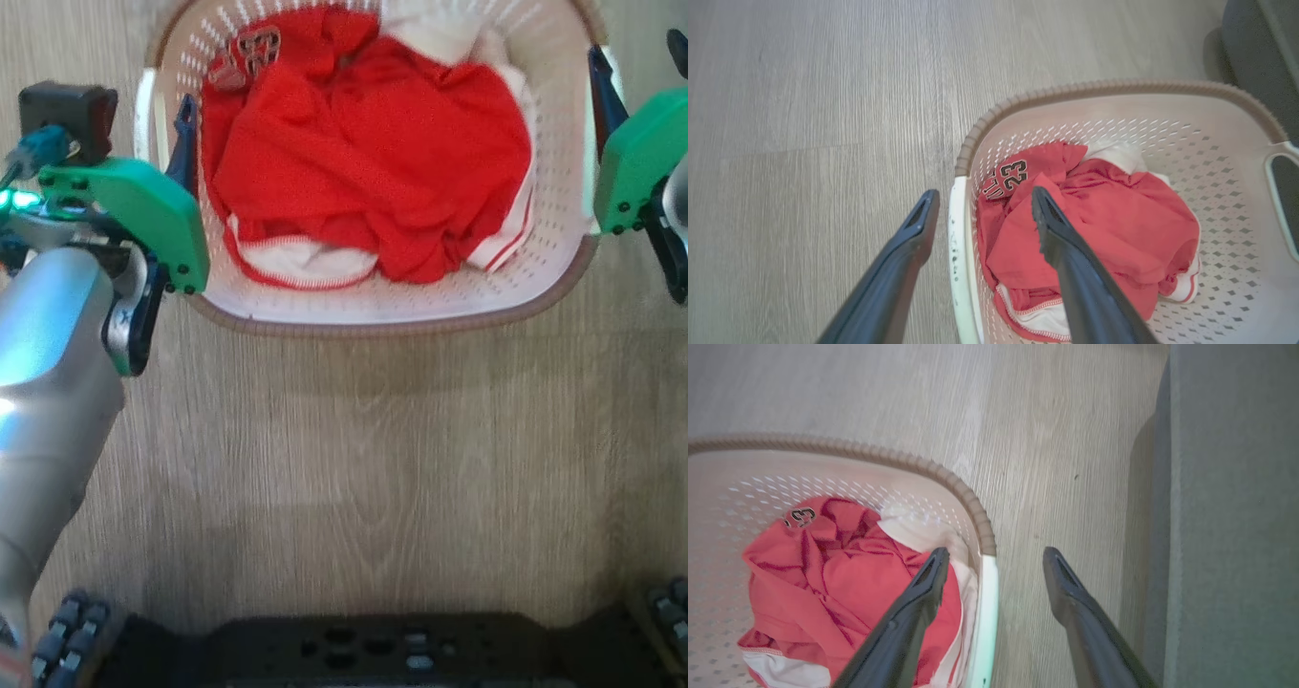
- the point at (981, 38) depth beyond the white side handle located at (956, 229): 21.8 cm
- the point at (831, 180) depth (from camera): 29.4 cm
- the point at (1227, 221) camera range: 23.3 cm
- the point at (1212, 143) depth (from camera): 23.3 cm
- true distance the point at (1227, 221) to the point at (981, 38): 39.5 cm
